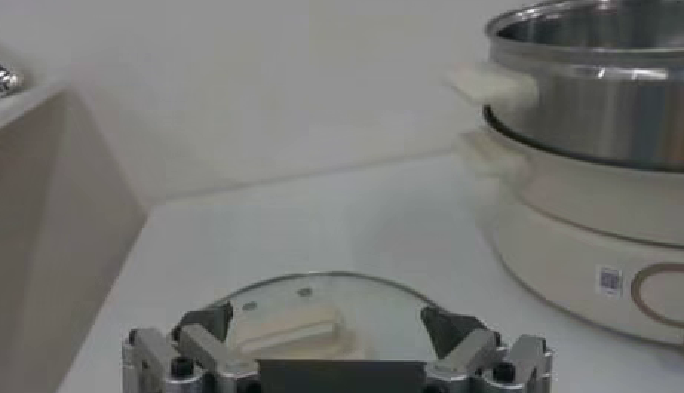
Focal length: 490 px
Which one's further back, the cover at (309, 321) or the spot at (109, 367)? Answer: the spot at (109, 367)
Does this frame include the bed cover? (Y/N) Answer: N
